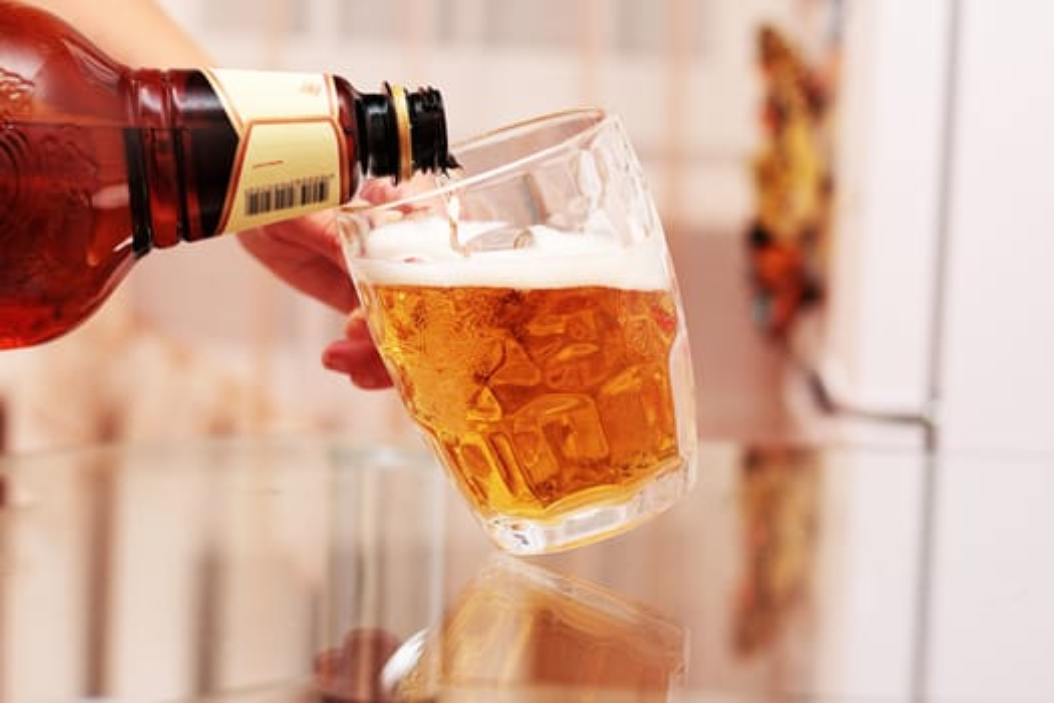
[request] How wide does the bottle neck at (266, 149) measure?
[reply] 0.043 m
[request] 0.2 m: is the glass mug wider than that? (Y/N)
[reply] N
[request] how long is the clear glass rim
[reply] 0.089 m
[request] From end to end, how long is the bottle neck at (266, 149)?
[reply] 0.091 m
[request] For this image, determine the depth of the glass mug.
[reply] 0.702 m
